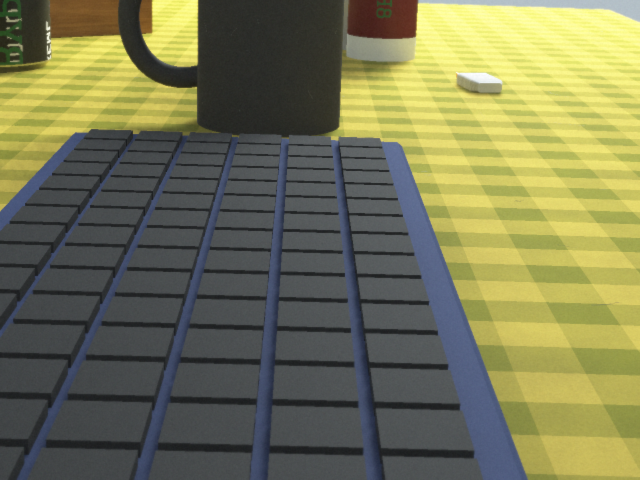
Query: What depth would a depth sensor at the camera report for the plug at 479,82? Use m. Return JSON.
Result: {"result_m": 0.664}
Query: Point 80,287 vs point 105,410: is the first one farther from the camera? Return JSON.
Result: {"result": true}
Query: Tell me the distance between the plug at 479,82 and the keyboard at 236,318. Use m. Return JSON.
Result: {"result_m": 0.434}
Query: Which object, point 355,322 or point 105,173, has more distance to the camera? Return JSON.
Result: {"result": "point 105,173"}
Query: How much distance separates the camera from the keyboard at 236,318? Use m. Return JSON.
Result: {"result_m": 0.258}
Query: I need to know: is point 25,364 over 0.6 m from the camera? Return JSON.
Result: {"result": false}
Query: How much farther into the scene does point 22,23 lie than point 281,8? Use m. Return JSON.
Result: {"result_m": 0.161}
